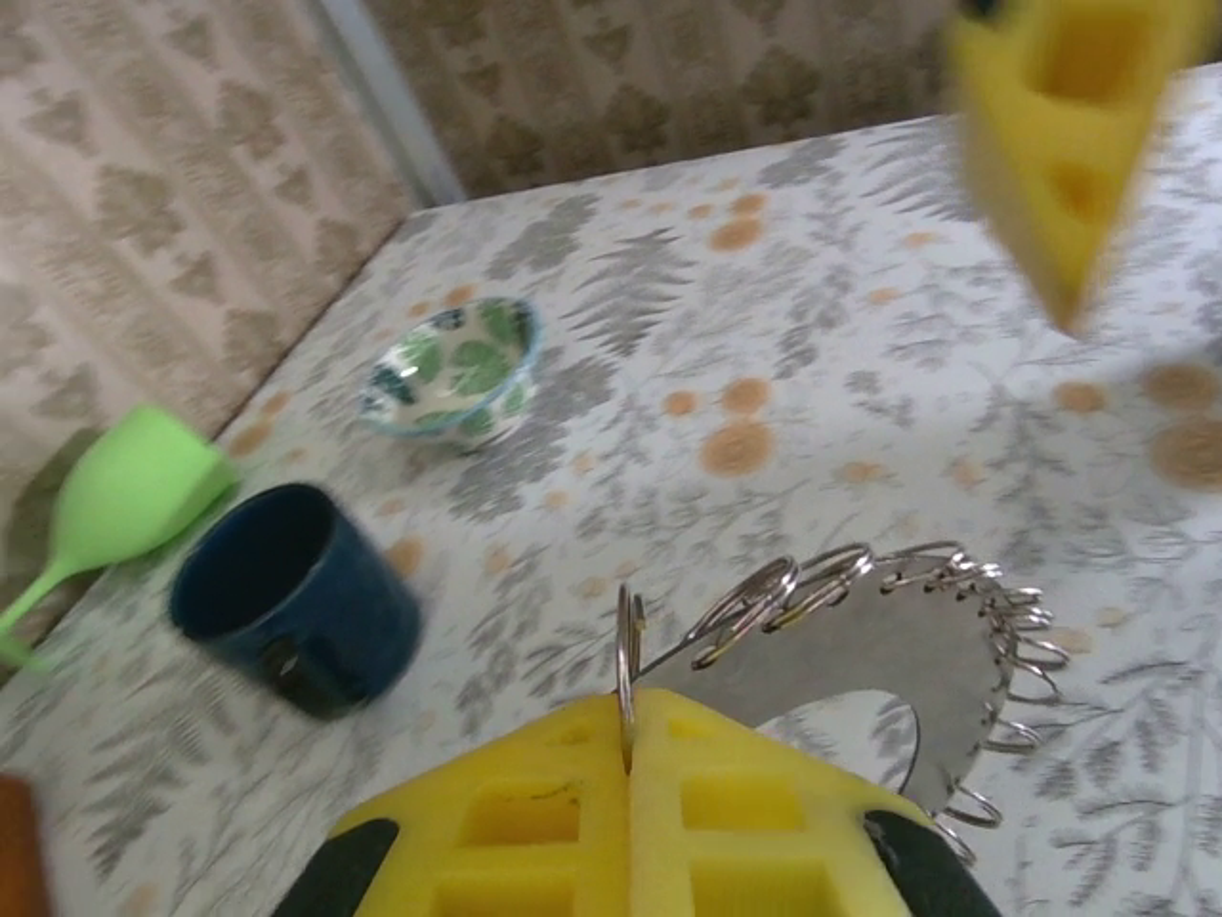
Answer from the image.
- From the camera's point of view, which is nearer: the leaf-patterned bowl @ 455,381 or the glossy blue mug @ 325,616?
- The glossy blue mug.
